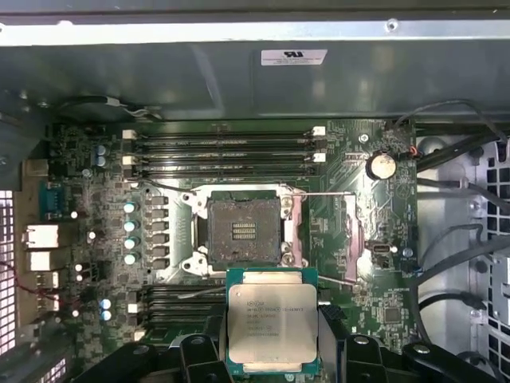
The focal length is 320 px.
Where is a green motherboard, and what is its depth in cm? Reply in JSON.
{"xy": [383, 270], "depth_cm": 26.1}
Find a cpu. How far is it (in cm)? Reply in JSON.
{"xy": [270, 325], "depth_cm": 15.2}
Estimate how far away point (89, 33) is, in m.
0.111
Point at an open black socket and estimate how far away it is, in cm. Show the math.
Position in the image: (244, 230)
Edges: (194, 234), (282, 228)
Apparent span = sqrt((282 - 194)^2 + (234 - 228)^2) = 88 px
Actual span ≈ 7.1 cm
Distance from the camera = focal length * actual span / apparent span = 320 * 7.1 / 88 = 25.8 cm
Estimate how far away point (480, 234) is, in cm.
27.2
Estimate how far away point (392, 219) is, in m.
0.261
